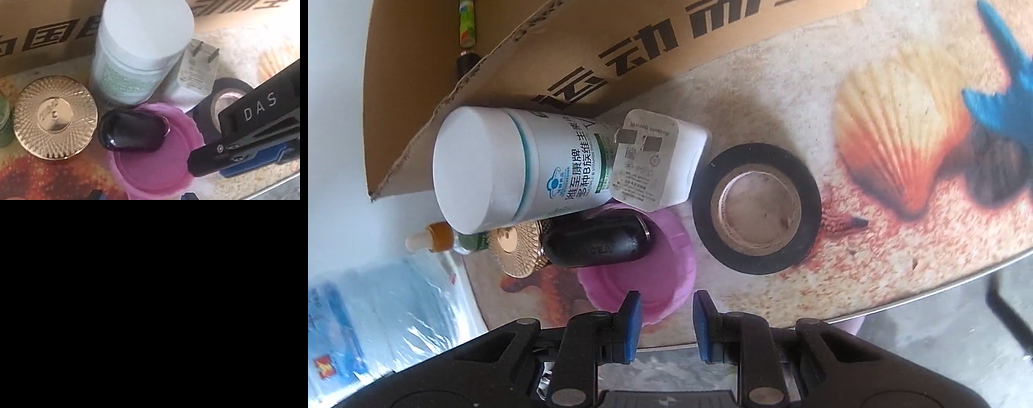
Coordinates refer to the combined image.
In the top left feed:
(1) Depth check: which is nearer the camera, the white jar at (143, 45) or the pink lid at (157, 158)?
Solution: the white jar
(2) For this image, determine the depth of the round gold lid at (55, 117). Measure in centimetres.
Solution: 21.2 centimetres
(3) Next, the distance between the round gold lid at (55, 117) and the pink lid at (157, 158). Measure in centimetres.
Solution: 8.4 centimetres
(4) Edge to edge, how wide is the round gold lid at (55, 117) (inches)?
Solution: 2.2 inches
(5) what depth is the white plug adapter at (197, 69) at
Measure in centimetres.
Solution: 24.0 centimetres
